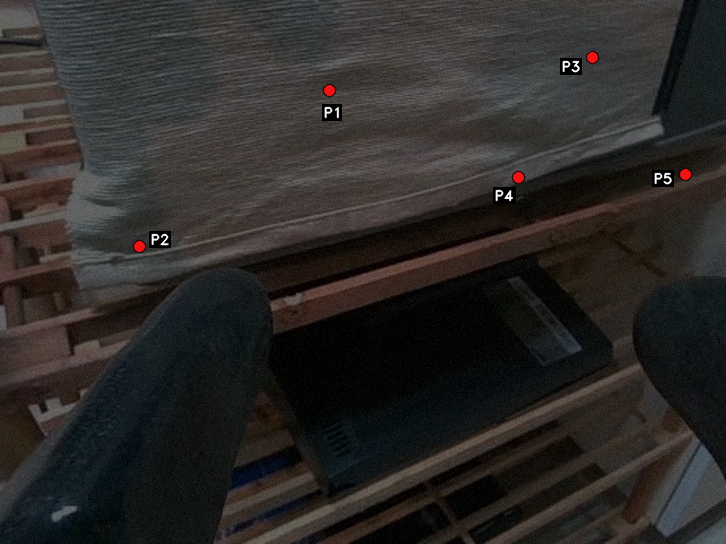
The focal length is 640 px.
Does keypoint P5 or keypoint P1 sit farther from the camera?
Keypoint P5

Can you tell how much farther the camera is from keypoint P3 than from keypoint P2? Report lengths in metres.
0.049m

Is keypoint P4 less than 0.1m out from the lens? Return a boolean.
False

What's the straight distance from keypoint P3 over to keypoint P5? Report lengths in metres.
0.147m

